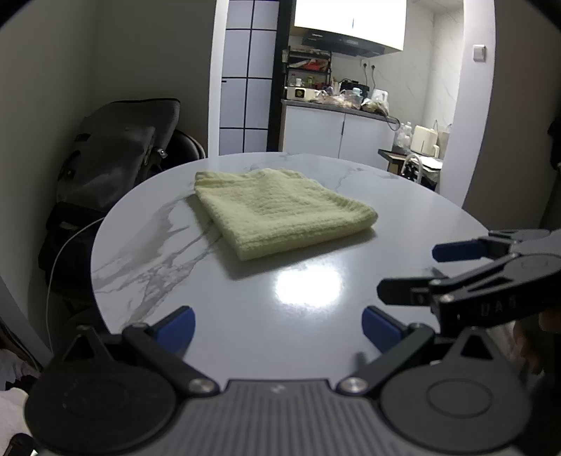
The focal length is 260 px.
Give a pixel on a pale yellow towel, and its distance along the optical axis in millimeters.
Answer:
(281, 210), 267 millimeters

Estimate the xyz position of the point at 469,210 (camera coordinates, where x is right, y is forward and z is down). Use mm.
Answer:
(948, 1023, -184)

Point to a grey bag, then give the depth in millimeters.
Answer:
[119,158], 589 millimeters

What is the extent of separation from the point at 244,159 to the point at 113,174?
1.298ft

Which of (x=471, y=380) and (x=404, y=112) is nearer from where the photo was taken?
(x=471, y=380)

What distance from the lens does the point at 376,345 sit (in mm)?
120

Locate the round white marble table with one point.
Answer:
(245, 309)

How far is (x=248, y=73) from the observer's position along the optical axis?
2087 mm

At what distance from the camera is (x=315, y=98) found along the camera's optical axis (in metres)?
1.85

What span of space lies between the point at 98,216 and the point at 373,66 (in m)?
2.67

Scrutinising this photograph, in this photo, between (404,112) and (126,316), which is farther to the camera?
(404,112)

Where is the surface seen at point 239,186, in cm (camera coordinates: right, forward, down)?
(-5.0, 32.2, -7.9)

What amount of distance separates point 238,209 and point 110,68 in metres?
0.90

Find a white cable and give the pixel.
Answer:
(67, 241)

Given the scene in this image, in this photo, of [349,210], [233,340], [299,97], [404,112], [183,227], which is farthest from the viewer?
[404,112]

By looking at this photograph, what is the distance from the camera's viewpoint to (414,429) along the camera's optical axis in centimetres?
3.9

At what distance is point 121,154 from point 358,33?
6.918 feet

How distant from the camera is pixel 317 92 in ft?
6.06

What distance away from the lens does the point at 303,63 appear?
1.94m

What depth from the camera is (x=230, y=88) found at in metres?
2.16

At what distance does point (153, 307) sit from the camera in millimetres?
162
